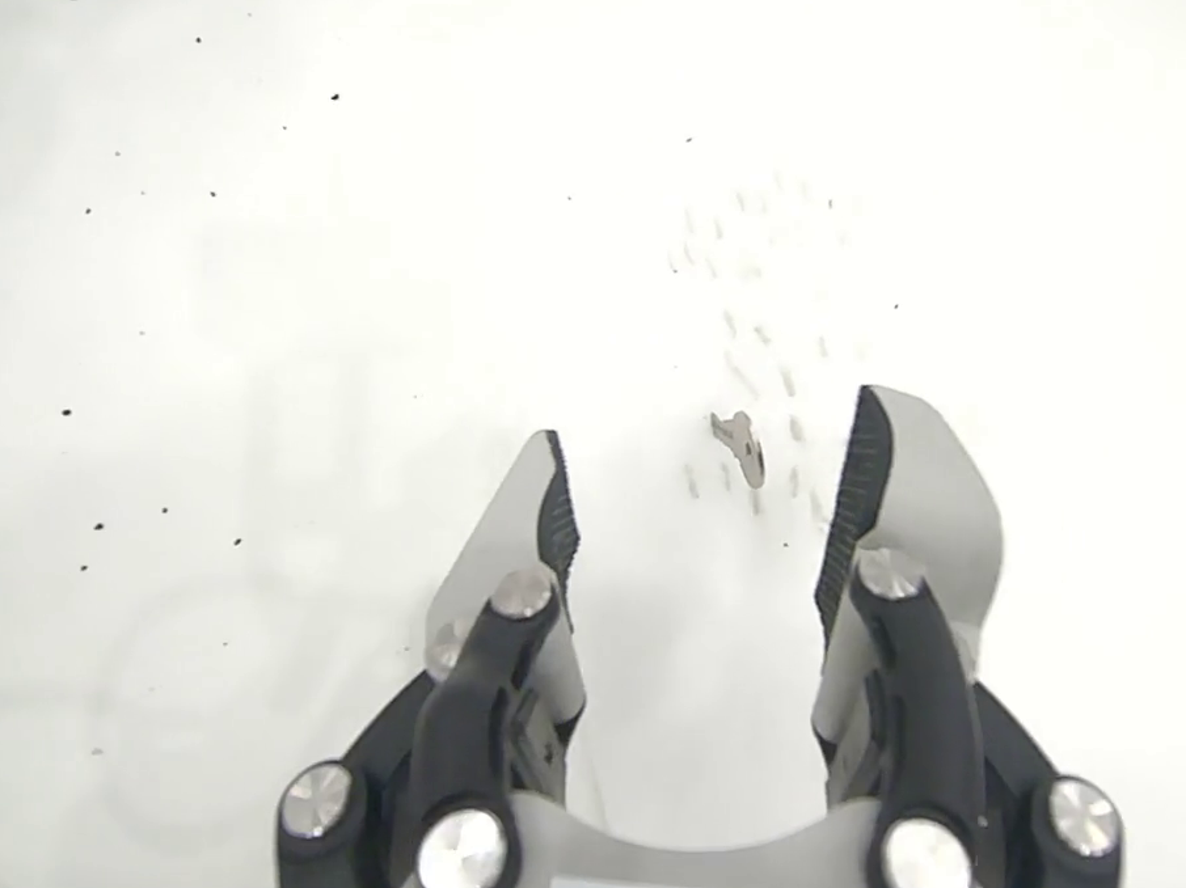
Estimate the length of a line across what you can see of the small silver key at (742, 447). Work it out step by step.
Physical size ≈ 2.0 cm
Edges: (728, 419), (761, 485)
Apparent size = √((761 - 728)² + (485 - 419)²) = 74 px
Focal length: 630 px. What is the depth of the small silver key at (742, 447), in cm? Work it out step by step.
Depth = focal length × physical size / apparent size = 630 × 2.0 / 74 = 17.0 cm
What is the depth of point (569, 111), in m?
0.193
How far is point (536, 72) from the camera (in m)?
0.196
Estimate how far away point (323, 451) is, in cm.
16.5
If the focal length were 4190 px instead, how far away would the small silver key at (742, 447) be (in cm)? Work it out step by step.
Depth = focal length × physical size / apparent size = 4190 × 2.0 / 74 = 113.2 cm
